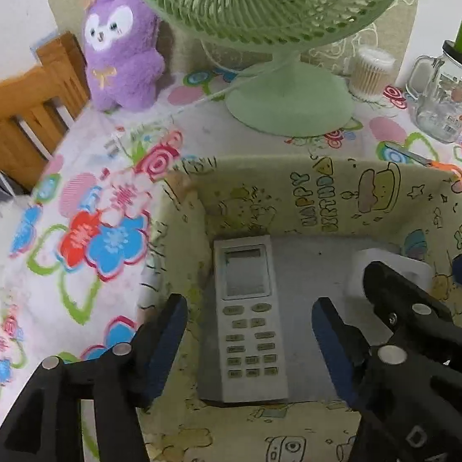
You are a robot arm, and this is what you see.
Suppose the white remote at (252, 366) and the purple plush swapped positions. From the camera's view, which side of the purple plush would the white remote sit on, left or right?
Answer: Left.
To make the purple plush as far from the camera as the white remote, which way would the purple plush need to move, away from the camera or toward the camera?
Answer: Toward the camera.
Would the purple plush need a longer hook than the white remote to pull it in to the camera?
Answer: Yes.
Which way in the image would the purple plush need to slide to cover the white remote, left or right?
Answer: Right.
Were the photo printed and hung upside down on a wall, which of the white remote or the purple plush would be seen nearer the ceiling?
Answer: The white remote.
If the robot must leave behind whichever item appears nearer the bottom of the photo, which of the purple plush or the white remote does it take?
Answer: The purple plush.
